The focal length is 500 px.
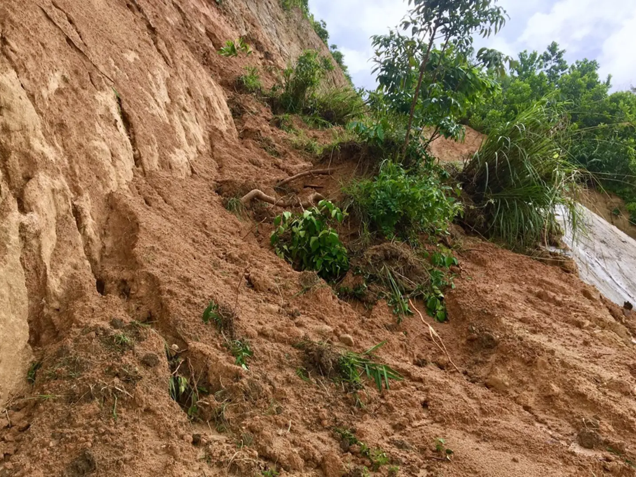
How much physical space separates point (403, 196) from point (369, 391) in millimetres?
1962

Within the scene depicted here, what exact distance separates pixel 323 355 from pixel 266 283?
74cm

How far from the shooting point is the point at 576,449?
2.62m

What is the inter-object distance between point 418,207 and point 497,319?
111cm

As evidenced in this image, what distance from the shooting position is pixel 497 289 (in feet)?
13.7

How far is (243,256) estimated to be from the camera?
3560mm

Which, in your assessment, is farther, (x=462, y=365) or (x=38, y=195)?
(x=462, y=365)

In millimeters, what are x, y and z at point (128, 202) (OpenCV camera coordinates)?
(-1226, -236, 3238)

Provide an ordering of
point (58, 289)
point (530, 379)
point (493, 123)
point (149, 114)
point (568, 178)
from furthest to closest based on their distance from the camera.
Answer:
point (493, 123), point (568, 178), point (149, 114), point (530, 379), point (58, 289)

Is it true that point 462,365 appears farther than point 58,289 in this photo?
Yes

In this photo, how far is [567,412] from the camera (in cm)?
293

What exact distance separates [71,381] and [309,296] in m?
1.61

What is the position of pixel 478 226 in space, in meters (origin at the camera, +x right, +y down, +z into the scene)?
(1.63, -0.12, 5.18)

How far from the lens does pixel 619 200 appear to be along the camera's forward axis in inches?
493

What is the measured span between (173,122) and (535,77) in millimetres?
13703

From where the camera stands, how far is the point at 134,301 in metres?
2.74

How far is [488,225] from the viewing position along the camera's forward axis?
515 centimetres

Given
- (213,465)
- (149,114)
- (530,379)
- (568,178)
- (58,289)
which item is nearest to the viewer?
(213,465)

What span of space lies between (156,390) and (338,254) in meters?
1.94

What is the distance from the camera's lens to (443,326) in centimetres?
376

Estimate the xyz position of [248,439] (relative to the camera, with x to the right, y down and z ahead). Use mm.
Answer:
(-303, 875, 2190)

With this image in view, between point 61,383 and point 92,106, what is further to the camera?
point 92,106

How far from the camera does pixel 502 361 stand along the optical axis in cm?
332
